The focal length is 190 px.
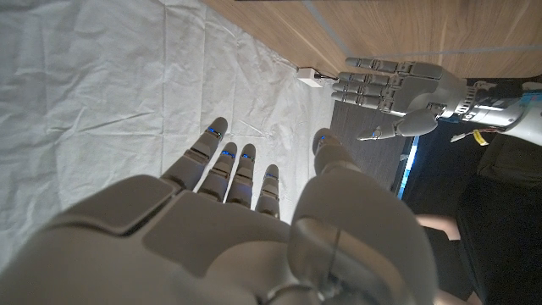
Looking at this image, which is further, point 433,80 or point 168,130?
point 168,130

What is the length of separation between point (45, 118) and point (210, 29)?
423mm

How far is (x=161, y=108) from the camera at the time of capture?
495 millimetres

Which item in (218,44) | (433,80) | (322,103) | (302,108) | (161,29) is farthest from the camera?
(322,103)

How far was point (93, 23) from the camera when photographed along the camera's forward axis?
1.204 ft

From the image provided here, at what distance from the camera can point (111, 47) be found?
39.5 cm

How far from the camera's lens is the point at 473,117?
322mm

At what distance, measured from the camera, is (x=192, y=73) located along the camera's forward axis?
53.7cm

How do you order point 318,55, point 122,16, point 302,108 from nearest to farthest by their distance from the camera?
point 122,16 → point 318,55 → point 302,108

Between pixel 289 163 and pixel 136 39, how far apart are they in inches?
29.88

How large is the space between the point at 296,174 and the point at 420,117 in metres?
0.768

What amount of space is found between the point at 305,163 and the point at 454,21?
0.808 metres

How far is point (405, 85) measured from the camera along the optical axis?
345 millimetres

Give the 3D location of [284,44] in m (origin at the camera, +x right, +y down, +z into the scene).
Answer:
(0.062, -0.367, 0.663)

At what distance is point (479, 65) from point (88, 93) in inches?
39.61

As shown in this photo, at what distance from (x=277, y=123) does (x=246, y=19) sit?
0.396m

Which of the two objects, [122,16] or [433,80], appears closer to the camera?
[433,80]

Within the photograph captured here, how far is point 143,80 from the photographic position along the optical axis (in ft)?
1.483

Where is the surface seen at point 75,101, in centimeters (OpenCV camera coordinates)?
(-38.2, -10.3, 37.4)

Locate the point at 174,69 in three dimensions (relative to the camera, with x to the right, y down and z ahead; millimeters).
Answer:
(-245, -216, 499)

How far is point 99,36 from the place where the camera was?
1.238 ft

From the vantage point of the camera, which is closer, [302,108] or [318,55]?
[318,55]

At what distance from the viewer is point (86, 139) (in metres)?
0.401
